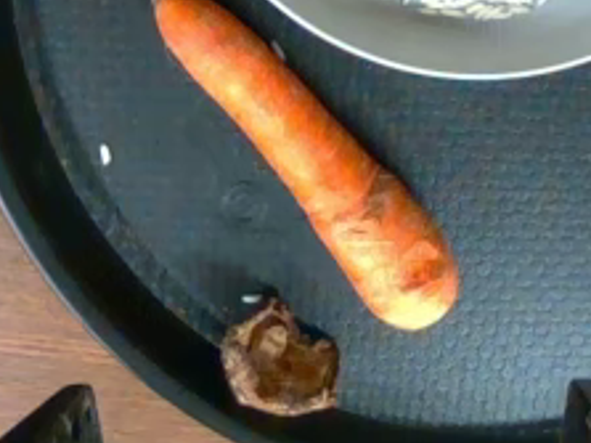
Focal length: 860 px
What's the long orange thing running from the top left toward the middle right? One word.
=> Carrot
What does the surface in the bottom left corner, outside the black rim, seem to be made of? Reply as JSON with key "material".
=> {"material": "wood"}
Check: the point at x=396, y=224 nearer than 61 centimetres to camera? Return JSON.
=> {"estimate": true}
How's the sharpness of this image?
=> Somewhat soft and blurry
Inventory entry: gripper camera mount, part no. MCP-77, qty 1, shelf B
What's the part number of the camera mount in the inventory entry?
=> MCP-77
The morsel at pixel x=282, y=359 to the point at x=396, y=224, how far (centimetres)? Return JSON.
=> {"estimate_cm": 6.4}
Are the camera and the morsel at pixel x=282, y=359 less than 62 centimetres apart? Return JSON.
=> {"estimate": true}
